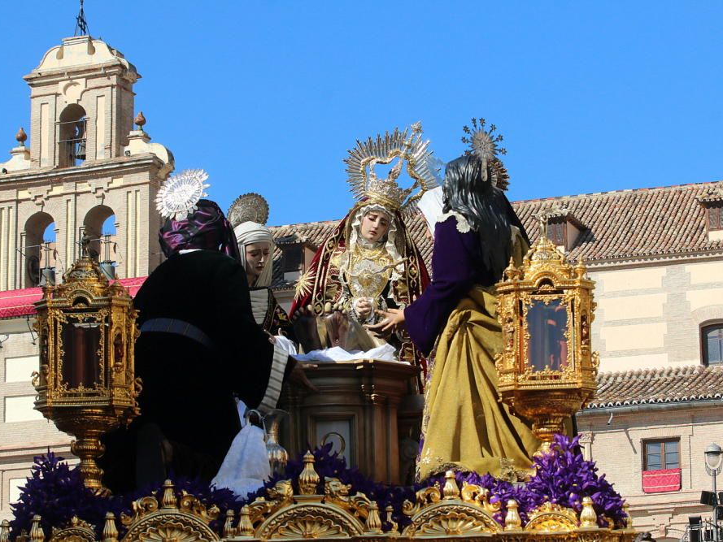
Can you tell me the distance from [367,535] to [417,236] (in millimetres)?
32787

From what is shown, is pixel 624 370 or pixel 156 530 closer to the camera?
pixel 156 530

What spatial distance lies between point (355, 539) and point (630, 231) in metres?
36.6

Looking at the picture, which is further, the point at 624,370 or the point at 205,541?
the point at 624,370

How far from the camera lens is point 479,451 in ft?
44.5

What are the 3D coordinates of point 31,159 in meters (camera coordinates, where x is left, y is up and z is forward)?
(9.13, 3.08, 54.54)

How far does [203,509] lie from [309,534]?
0.73m

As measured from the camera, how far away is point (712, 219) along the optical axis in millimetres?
47899

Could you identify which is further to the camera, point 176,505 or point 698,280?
point 698,280

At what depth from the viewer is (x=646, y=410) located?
1793 inches

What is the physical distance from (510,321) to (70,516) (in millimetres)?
3248

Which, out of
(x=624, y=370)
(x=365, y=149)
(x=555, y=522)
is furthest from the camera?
(x=624, y=370)

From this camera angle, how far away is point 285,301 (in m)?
43.8

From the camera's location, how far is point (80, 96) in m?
53.8

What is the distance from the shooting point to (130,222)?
51494 mm

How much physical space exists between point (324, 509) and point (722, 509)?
2229 cm

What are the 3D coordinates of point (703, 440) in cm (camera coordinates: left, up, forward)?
(-777, -384, 4483)

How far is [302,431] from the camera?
1461cm

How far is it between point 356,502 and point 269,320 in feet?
9.33

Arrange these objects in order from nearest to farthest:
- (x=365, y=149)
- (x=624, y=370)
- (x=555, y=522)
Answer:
(x=555, y=522)
(x=365, y=149)
(x=624, y=370)

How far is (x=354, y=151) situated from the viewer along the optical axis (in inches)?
626

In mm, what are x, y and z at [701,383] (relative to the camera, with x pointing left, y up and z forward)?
(-7982, -2654, 46396)

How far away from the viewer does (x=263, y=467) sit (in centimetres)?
1372
